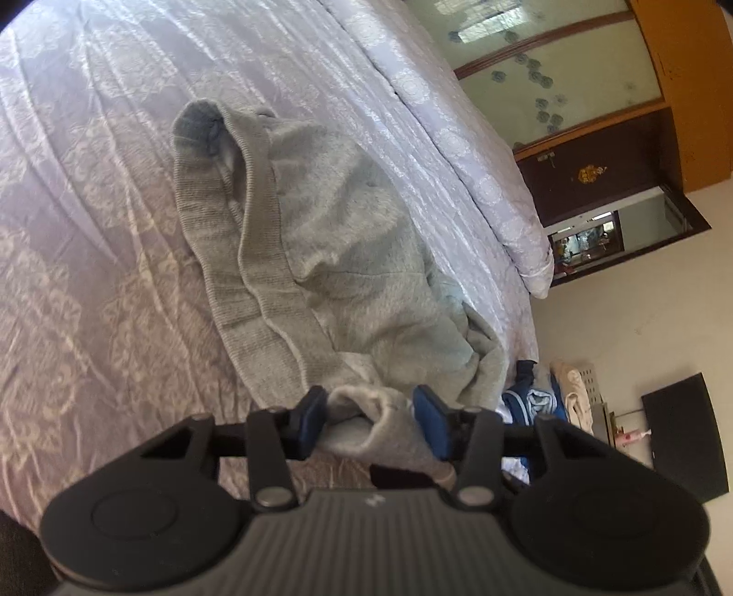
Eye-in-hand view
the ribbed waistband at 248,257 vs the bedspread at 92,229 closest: The bedspread
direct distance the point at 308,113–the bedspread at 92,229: 30.8 centimeters
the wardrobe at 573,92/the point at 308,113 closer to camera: The point at 308,113
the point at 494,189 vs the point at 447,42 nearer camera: The point at 494,189
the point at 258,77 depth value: 29.1 centimeters
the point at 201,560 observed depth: 4.0 centimeters
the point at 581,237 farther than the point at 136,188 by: 314.6 centimeters
